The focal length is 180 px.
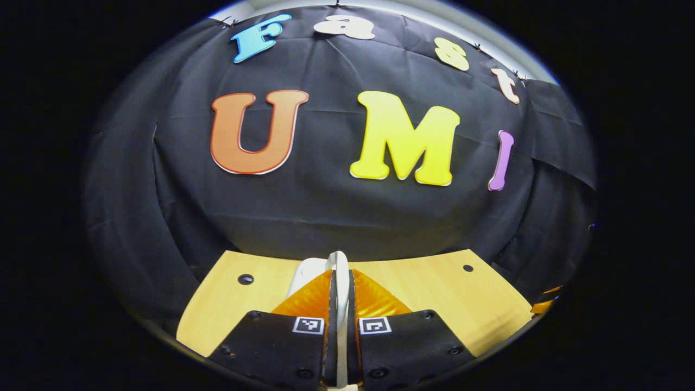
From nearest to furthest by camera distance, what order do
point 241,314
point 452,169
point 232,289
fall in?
point 241,314 < point 232,289 < point 452,169

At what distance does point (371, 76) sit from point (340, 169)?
1.103 ft

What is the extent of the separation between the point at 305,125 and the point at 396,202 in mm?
363

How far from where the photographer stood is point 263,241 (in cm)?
51.0

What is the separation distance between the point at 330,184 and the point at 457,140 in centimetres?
46.5

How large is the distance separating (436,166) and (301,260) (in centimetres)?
57.8

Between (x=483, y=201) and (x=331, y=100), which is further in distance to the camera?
(x=483, y=201)

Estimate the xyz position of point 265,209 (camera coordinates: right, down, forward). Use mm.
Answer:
(-235, 36, 470)

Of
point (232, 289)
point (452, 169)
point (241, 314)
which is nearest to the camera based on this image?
point (241, 314)

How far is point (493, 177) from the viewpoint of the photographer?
544mm

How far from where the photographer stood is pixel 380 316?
0.07 m

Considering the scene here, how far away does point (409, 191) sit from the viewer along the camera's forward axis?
509 mm

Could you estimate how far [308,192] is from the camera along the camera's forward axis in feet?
1.55

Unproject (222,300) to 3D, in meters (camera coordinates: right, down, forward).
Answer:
(-0.335, 0.316, 0.301)

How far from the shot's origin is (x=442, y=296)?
0.43 m

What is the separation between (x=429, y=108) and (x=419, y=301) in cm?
68.7

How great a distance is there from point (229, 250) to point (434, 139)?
0.84 m

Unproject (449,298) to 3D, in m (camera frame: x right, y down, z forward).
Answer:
(0.345, 0.380, 0.409)

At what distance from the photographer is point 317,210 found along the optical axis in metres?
0.49

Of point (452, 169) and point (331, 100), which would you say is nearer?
point (331, 100)

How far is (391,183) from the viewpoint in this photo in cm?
49.4

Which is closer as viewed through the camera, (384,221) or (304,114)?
(304,114)

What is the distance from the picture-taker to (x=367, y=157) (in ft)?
1.51
